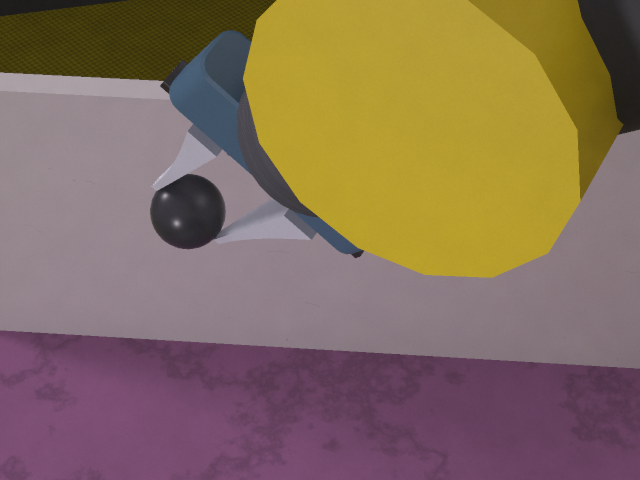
<question>How far off is the ball located at x=188, y=212 from whoever took this picture (inches)? Format: JSON</question>
<answer>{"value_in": 23.4}</answer>
<question>Hey, which is nearer the camera, the point at x=96, y=54 or the point at x=83, y=199? Format: JSON</question>
<answer>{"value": "point at x=83, y=199"}</answer>
<question>Estimate depth: the point at x=638, y=238. I need it in inches. Format: JSON</question>
<answer>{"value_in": 33.7}</answer>
